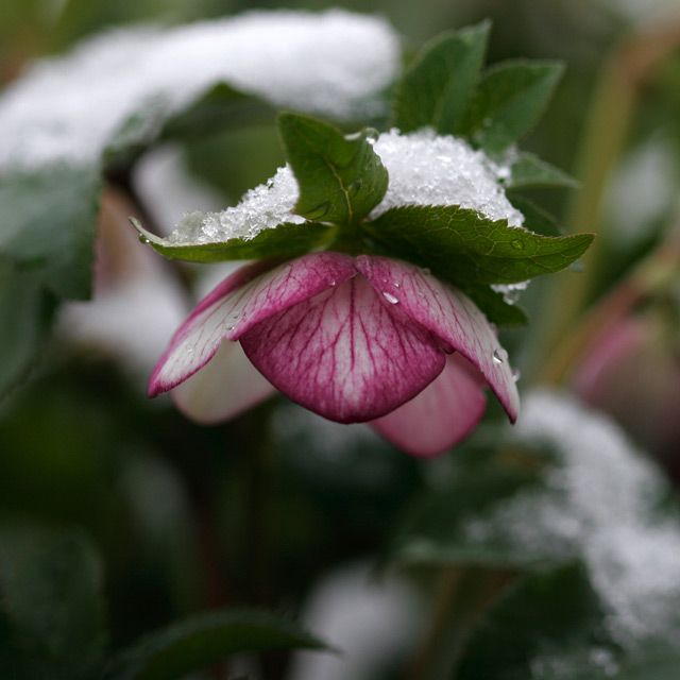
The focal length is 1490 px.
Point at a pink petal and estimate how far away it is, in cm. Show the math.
Pixel: (244, 310)
Opposite edges: (149, 383), (338, 253)
Span in the image = sqrt((338 - 149)^2 + (383 - 253)^2) = 229 px
Physical span: about 3.4 cm
Depth = focal length * physical span / span in the image = 1490 * 3.4 / 229 = 22.1 cm
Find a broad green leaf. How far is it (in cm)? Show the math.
Pixel: (472, 245)
Opposite edges: (363, 226), (576, 258)
Span in the image = sqrt((576 - 363)^2 + (258 - 226)^2) = 215 px
Physical span: about 3.3 cm
Depth = focal length * physical span / span in the image = 1490 * 3.3 / 215 = 22.9 cm
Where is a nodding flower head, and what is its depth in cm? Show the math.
Pixel: (340, 347)
Opposite edges: (174, 335), (509, 367)
Span in the image = sqrt((509 - 174)^2 + (367 - 335)^2) = 337 px
Physical span: about 5.0 cm
Depth = focal length * physical span / span in the image = 1490 * 5.0 / 337 = 22.1 cm
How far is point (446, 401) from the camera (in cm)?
24.5
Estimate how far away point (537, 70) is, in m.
0.26
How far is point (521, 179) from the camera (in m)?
0.25
